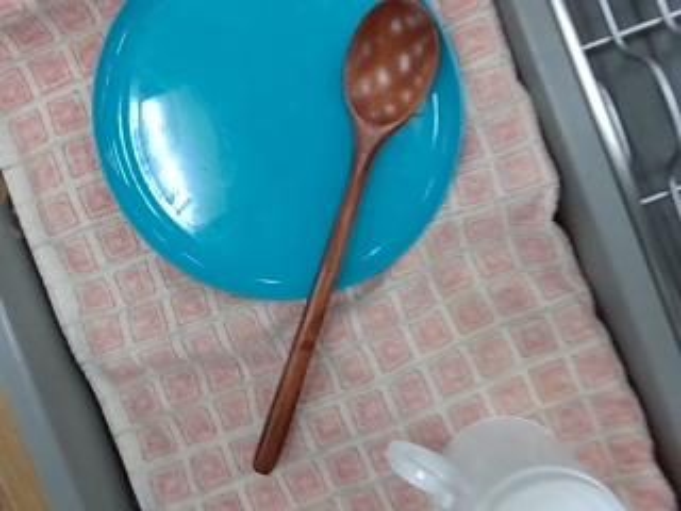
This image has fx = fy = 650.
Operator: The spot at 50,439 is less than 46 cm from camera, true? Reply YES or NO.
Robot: YES
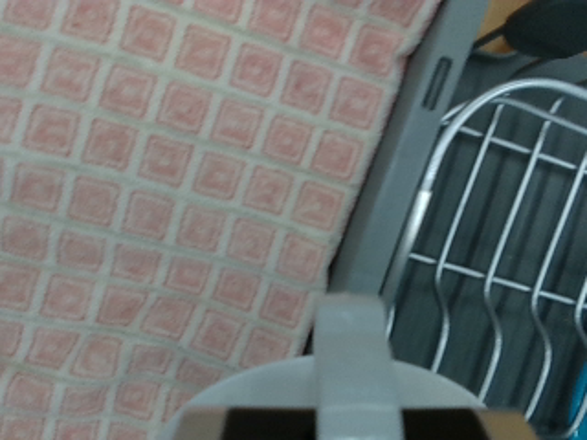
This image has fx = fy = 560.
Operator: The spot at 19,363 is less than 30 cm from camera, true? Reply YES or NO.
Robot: YES
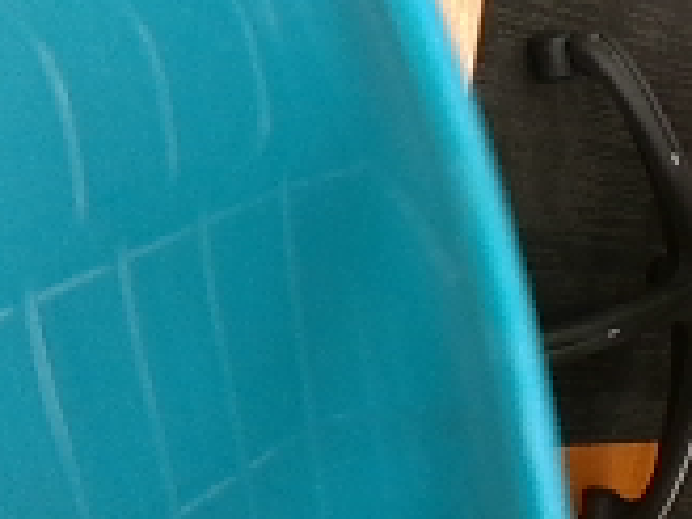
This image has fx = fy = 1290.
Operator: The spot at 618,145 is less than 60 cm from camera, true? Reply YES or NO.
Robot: NO
